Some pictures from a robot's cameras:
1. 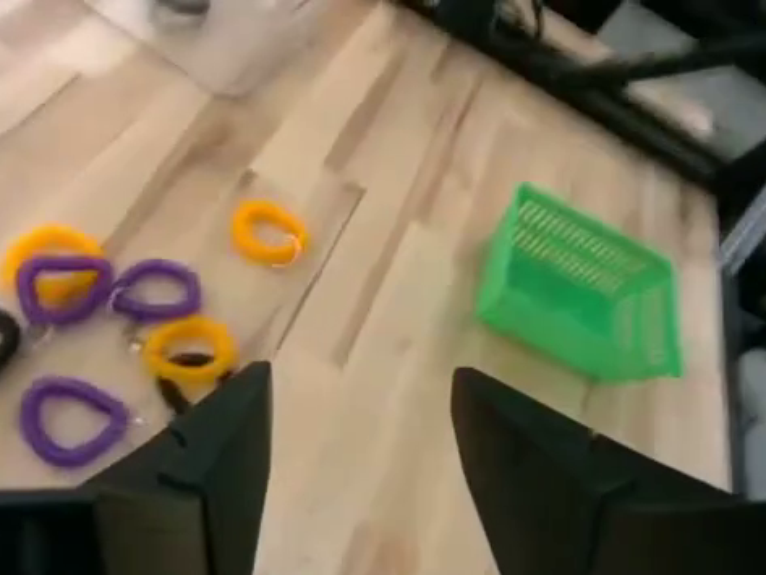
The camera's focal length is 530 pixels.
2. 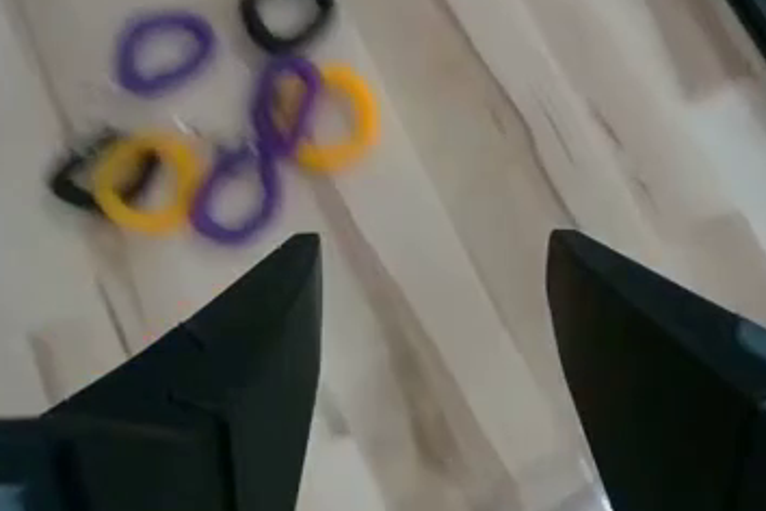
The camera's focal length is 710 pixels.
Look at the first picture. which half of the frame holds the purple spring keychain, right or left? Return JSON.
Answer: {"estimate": "left"}
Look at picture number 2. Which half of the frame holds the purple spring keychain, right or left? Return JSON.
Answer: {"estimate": "left"}
